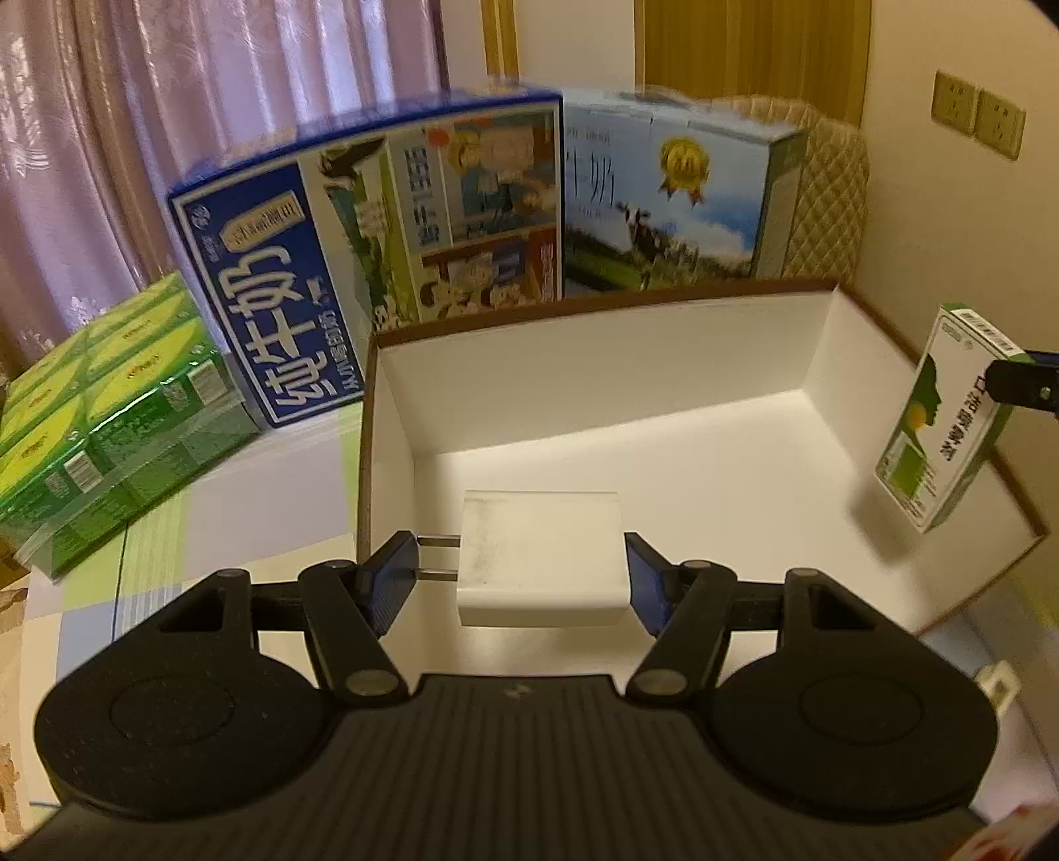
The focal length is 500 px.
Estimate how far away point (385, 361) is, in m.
0.29
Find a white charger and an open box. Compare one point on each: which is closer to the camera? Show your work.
White charger: pixel (542, 559), depth ≈ 13.6 cm
Open box: pixel (596, 369), depth ≈ 33.0 cm
Compare the depths: 13.6 < 33.0
Answer: white charger
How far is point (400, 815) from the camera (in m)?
0.04
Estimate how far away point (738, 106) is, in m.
0.47
